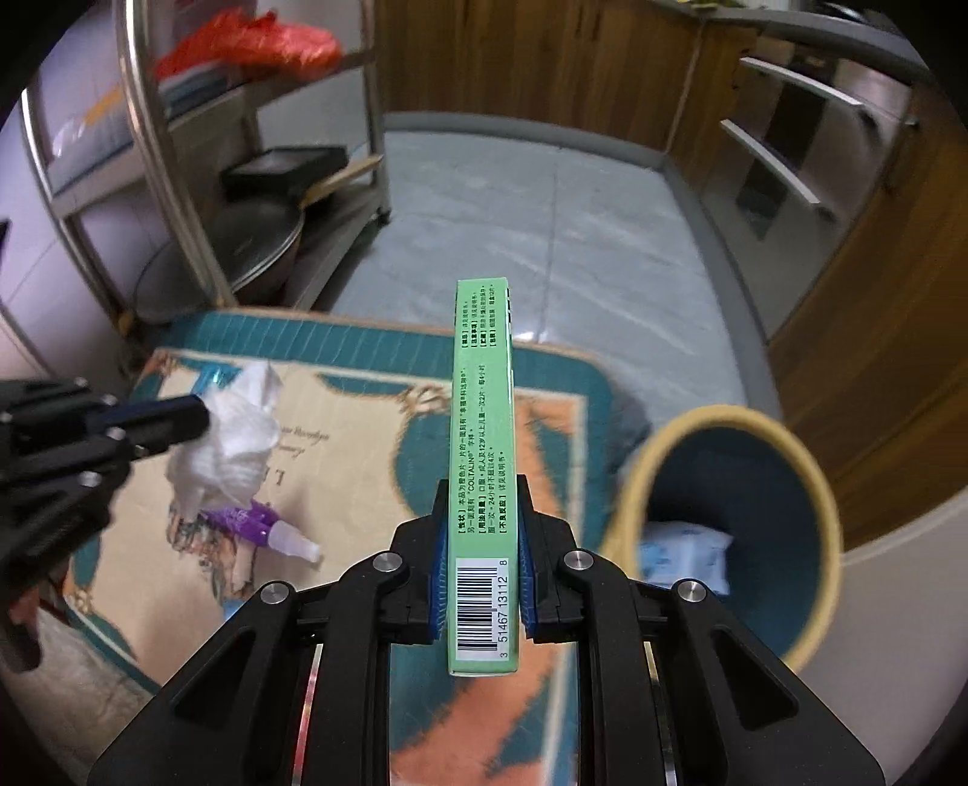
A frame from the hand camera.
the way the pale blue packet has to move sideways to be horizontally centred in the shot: left.
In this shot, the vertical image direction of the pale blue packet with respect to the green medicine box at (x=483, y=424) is down.
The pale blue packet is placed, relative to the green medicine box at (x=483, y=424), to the right in this shot.
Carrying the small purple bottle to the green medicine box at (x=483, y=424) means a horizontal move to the right in the frame.
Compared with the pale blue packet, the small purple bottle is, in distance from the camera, closer.
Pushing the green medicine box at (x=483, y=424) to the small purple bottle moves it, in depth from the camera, farther
